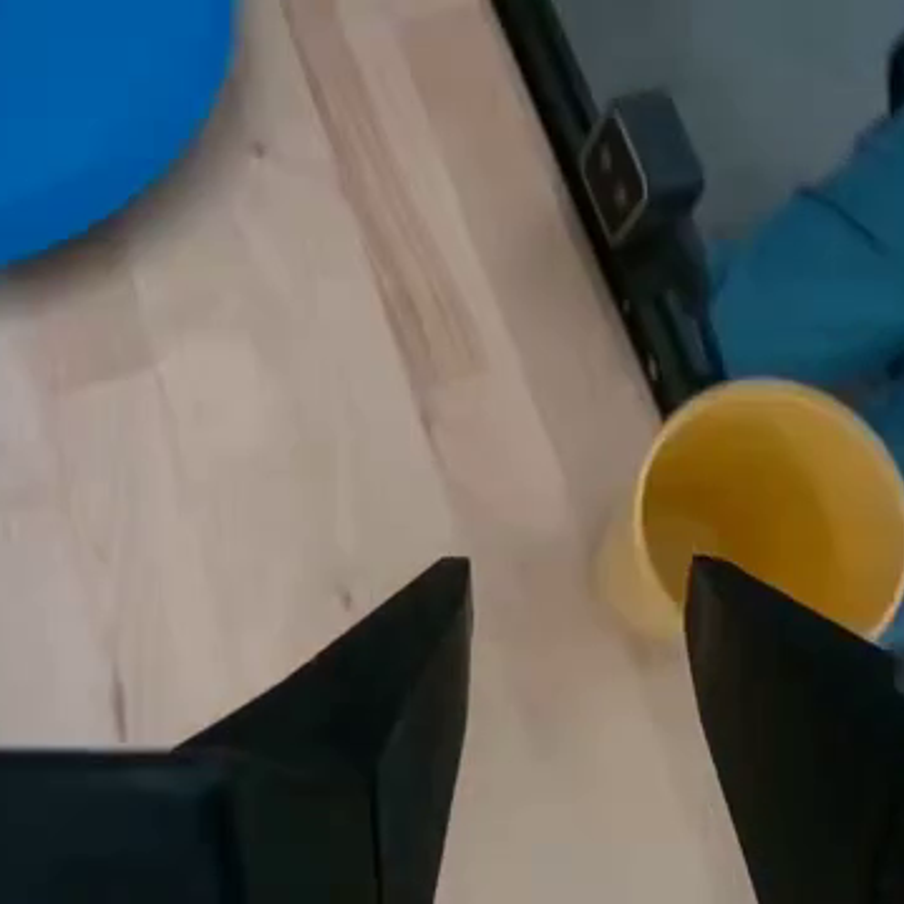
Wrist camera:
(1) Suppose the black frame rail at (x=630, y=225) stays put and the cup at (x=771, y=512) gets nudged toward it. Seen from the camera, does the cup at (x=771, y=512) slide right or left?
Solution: left
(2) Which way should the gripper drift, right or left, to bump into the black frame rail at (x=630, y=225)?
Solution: right
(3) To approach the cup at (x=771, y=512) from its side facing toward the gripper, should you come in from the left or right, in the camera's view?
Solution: left
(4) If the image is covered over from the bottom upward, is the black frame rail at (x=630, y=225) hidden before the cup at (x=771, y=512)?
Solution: no
